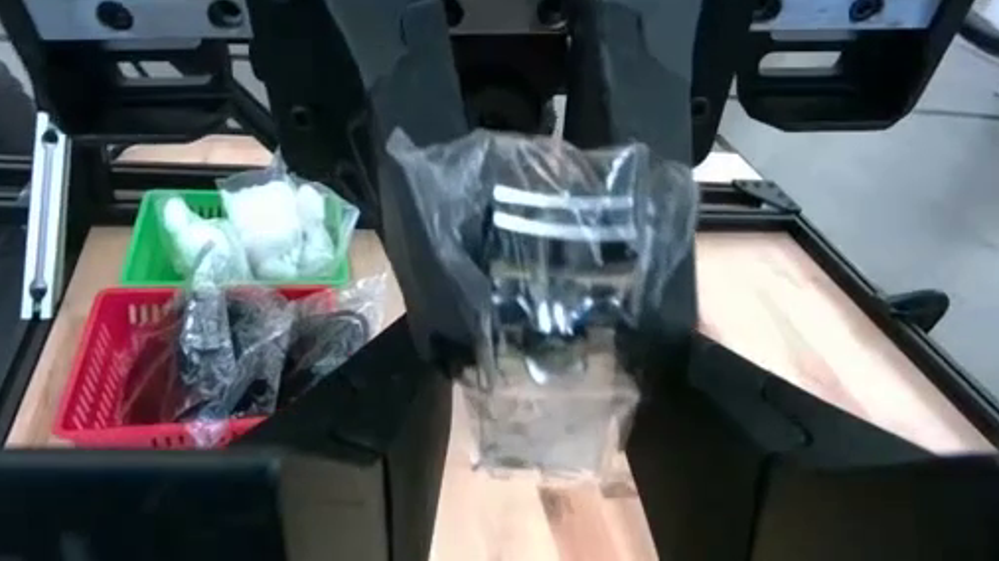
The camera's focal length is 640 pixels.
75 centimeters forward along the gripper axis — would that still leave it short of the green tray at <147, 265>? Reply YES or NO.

NO.

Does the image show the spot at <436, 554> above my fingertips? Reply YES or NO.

NO.

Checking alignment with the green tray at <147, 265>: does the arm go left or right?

Left, I think.

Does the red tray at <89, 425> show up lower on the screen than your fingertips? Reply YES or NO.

YES.

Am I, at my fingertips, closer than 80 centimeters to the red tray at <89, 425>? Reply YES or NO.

YES.

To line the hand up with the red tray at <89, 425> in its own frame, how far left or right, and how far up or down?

Aligning the claw with the red tray at <89, 425> in the gripper frame takes 23.2 centimeters to the left and 19.0 centimeters down.

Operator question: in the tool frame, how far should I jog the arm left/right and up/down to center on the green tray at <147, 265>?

It's 24.5 centimeters to the left and 14.3 centimeters down in the gripper's frame.

